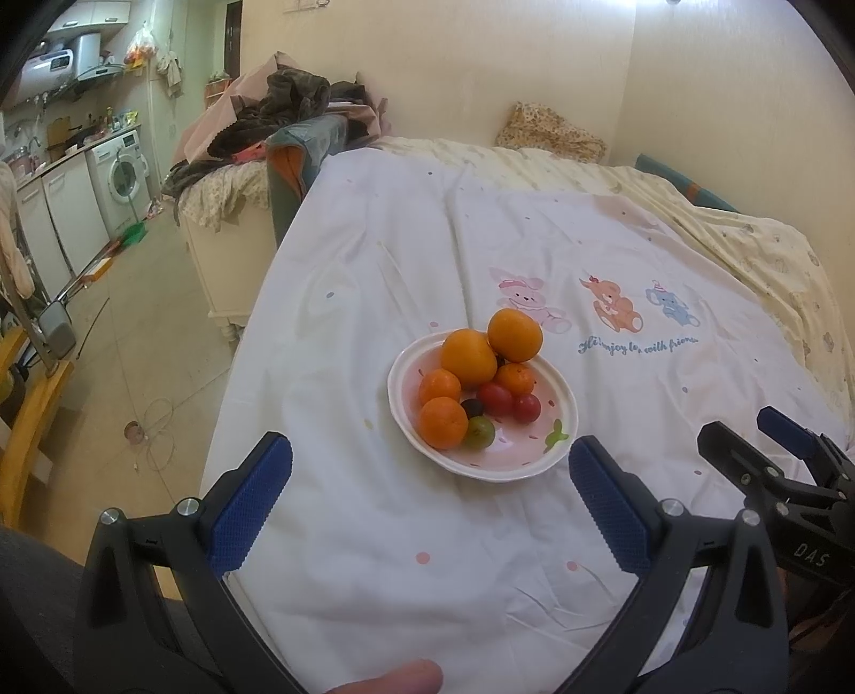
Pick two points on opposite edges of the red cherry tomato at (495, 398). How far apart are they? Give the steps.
True span ≈ 3.9 cm
Opposite edges: (486, 383), (506, 415)
Span in pixels = sqrt((506 - 486)^2 + (415 - 383)^2) = 38 px
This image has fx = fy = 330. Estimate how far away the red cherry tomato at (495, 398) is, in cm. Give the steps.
Depth = focal length * true span / span in pixels = 330 * 3.9 / 38 = 33.9 cm
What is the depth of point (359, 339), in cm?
34.6
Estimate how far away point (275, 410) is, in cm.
27.9
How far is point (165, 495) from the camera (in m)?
0.59
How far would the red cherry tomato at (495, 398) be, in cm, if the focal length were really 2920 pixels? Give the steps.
Depth = focal length * true span / span in pixels = 2920 * 3.9 / 38 = 299.7 cm
